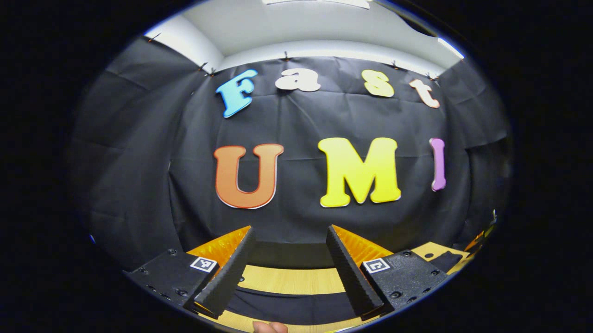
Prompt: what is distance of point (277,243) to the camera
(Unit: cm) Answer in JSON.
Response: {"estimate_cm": 49.5}

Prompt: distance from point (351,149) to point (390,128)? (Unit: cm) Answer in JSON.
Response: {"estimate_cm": 23.1}

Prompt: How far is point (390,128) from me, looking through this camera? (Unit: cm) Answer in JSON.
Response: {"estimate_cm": 52.9}

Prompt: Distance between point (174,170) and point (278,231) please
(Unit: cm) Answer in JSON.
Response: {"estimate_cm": 57.0}

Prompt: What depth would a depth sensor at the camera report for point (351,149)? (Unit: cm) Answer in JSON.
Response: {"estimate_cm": 53.1}

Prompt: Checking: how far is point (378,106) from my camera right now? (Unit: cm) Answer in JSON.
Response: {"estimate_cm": 56.3}

